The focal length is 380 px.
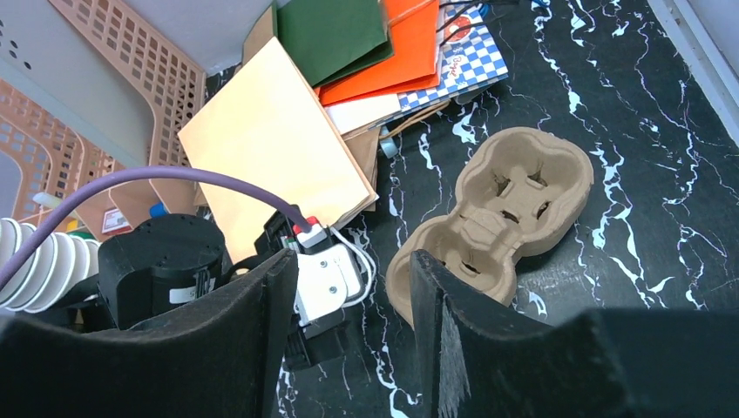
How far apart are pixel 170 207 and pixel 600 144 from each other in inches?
22.38

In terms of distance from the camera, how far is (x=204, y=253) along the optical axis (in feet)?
0.806

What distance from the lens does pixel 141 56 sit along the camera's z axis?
1.889ft

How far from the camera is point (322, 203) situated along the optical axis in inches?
17.27

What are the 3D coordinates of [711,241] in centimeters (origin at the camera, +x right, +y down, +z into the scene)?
(31.3, 2.6, 34.2)

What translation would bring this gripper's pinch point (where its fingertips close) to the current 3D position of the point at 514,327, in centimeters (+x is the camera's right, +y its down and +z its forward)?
(3.5, 0.4, -7.8)

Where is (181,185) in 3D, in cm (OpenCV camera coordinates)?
(-29.5, -4.4, 58.9)

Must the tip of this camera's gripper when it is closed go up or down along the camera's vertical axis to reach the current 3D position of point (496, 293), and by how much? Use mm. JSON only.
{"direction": "down", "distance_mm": 50}

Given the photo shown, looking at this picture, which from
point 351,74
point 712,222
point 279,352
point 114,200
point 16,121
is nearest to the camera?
point 279,352

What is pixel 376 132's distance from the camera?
0.468m

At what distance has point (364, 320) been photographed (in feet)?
1.457

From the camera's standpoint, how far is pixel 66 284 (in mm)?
394

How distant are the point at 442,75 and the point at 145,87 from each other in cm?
44.5

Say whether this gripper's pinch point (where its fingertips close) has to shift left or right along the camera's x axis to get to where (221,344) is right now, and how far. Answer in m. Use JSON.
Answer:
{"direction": "left", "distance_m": 0.021}

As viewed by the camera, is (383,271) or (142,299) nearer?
(142,299)

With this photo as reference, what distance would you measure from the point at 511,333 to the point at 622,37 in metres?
0.505

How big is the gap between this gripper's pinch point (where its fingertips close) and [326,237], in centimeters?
13.4

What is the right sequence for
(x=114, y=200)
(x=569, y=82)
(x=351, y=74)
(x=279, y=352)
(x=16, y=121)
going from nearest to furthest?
(x=279, y=352)
(x=569, y=82)
(x=351, y=74)
(x=114, y=200)
(x=16, y=121)

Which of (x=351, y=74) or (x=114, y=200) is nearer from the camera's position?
(x=351, y=74)

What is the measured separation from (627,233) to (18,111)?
3.192 ft

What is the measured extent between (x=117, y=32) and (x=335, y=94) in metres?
0.343

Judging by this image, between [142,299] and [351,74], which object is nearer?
[142,299]

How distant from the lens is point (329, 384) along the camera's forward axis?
43.5 cm

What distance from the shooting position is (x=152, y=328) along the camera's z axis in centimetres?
7.0

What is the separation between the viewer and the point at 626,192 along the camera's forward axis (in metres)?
0.381

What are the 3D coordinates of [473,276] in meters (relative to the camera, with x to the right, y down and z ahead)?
(0.101, 0.062, 0.369)

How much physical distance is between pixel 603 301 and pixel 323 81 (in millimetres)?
411
